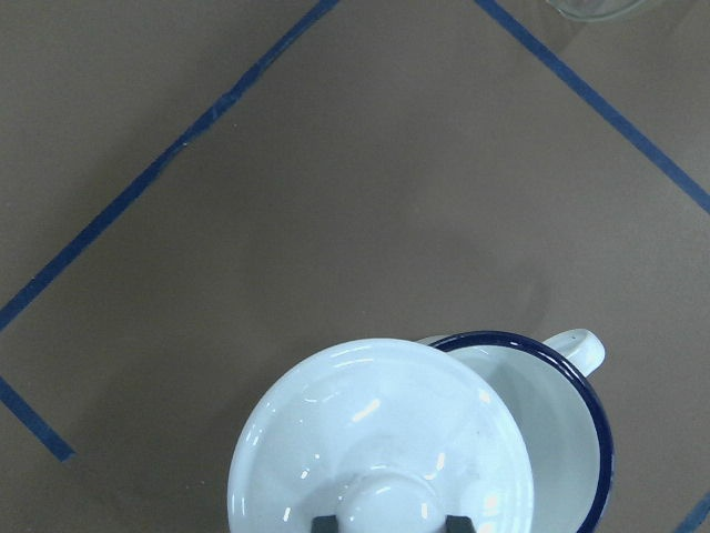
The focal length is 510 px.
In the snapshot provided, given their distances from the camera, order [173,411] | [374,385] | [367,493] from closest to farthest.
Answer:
[367,493], [374,385], [173,411]

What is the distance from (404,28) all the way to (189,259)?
0.674 feet

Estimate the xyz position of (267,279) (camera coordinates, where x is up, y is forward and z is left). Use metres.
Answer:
(-0.007, 0.323, 0.055)

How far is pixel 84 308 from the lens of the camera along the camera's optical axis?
0.320m

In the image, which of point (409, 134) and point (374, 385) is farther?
point (409, 134)

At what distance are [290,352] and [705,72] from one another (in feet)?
1.072

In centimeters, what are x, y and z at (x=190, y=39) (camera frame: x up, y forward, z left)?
(15.0, 33.7, 10.8)

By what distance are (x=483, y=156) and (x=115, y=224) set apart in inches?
9.36

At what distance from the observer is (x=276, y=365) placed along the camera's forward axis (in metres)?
0.318

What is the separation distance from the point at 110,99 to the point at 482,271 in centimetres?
26.3

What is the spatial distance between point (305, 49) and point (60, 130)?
0.167 metres

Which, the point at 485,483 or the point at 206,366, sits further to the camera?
the point at 206,366

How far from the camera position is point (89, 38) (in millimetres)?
337

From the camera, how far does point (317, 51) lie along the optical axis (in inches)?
13.28

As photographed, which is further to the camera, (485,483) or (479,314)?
(479,314)

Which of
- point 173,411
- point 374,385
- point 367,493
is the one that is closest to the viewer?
point 367,493

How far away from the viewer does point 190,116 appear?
0.332 m

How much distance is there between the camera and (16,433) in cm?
31.1

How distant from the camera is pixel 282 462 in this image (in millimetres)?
176

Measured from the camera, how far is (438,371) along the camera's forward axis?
182 millimetres

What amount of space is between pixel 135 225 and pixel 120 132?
0.203 ft

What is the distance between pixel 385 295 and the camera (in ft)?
1.060

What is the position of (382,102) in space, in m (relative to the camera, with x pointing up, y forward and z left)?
(0.108, 0.334, -0.018)
